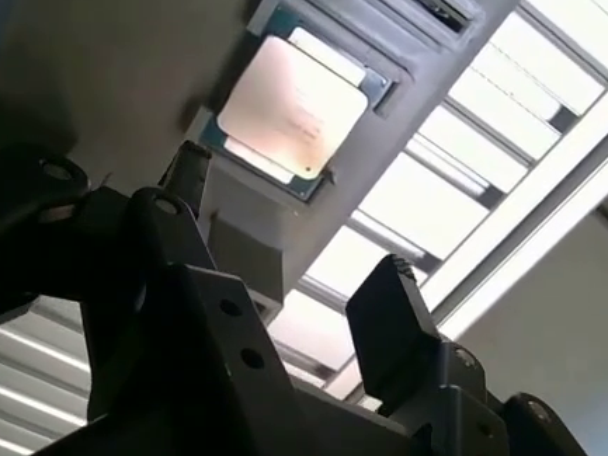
Assess if the spot at (x=513, y=424) is at a larger distance from the camera than the spot at (x=149, y=63).
No.
Check whether the distance from the camera to the spot at (x=142, y=68) exceeds 13 cm.
Yes.
What's the straight distance from the spot at (x=513, y=424) over to the spot at (x=149, y=63), in cm?
16.1 cm.
The spot at (x=320, y=169) is it farther from camera than the spot at (x=16, y=393)?
No.
